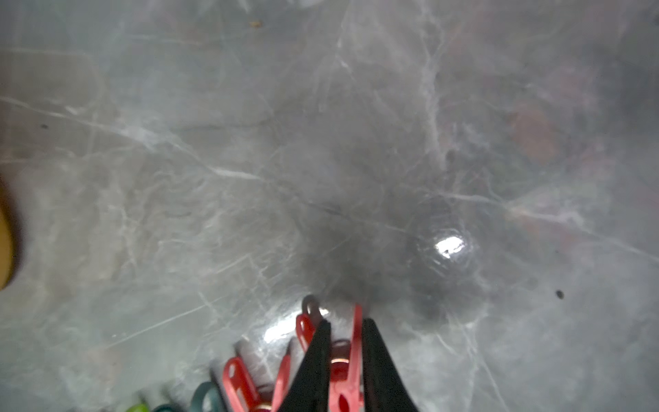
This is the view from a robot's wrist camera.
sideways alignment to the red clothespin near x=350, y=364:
right 0.2 inches
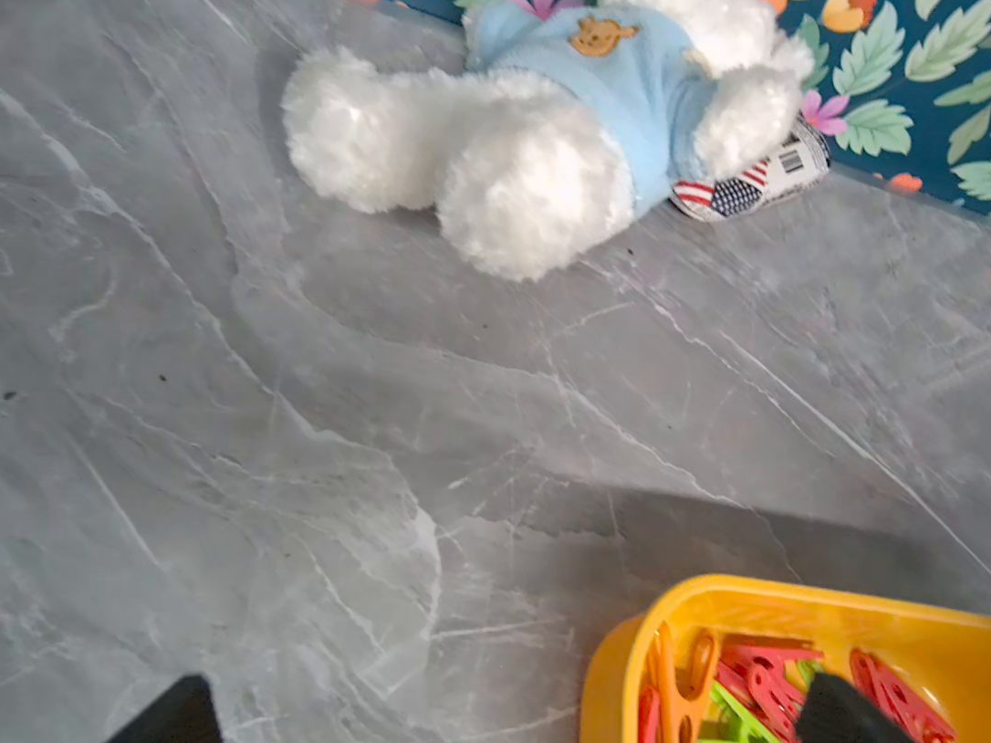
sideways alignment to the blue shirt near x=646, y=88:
right 2.5 inches
